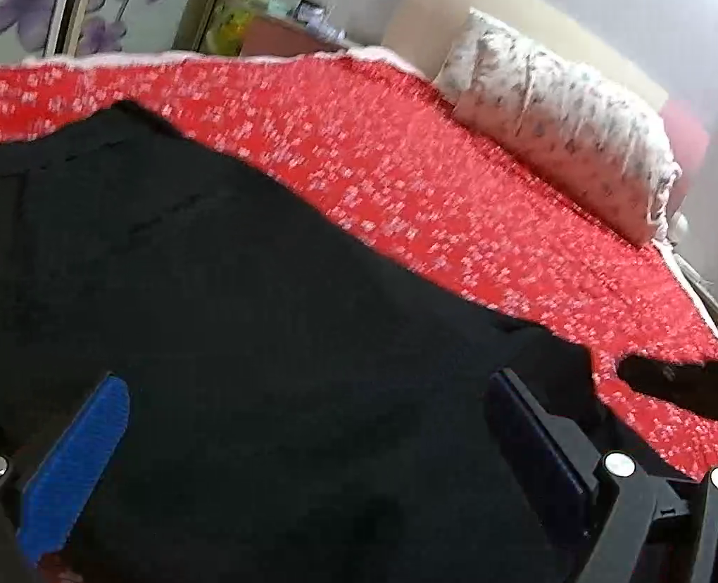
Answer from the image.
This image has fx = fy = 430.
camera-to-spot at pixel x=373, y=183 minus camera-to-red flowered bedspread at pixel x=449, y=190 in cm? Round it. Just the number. -12
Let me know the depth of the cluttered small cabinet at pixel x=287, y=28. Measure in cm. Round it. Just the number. 137
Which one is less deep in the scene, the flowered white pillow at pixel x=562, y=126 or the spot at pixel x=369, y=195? spot at pixel x=369, y=195
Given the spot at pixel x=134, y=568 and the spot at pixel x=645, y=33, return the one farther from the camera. spot at pixel x=645, y=33
